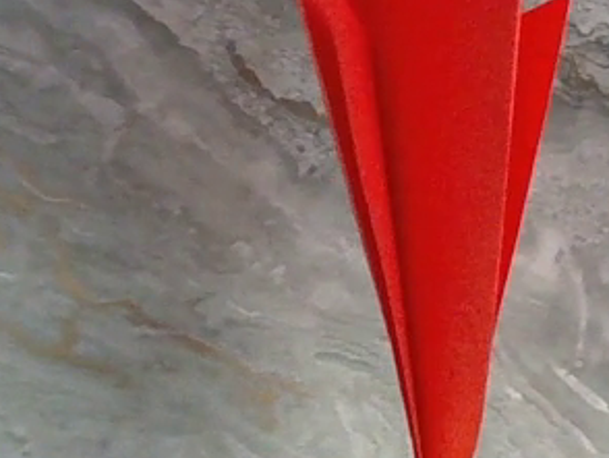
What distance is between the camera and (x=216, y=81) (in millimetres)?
230

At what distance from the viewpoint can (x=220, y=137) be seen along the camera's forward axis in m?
0.228

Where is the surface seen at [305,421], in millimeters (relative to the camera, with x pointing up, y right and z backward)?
(-52, 1, -221)

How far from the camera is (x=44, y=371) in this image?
0.676 feet

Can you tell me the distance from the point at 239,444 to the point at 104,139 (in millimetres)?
86

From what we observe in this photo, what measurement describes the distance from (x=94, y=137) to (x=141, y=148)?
0.012m

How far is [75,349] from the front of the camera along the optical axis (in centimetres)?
20.9

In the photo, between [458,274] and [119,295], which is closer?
[458,274]

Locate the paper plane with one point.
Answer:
(421,23)

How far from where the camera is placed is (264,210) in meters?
0.227

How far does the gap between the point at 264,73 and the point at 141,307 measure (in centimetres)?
7.4

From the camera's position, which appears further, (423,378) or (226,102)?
(226,102)

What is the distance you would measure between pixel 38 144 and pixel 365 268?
0.092m

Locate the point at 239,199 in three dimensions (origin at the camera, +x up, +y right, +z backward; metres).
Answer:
(0.008, -0.017, -0.226)

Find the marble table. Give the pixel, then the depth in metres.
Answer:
(5, 129), 0.213 metres

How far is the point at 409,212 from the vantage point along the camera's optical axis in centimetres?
7.8

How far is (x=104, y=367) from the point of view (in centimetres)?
21.0

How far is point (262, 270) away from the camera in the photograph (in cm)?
22.4

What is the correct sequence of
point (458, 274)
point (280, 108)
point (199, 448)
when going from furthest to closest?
1. point (280, 108)
2. point (199, 448)
3. point (458, 274)
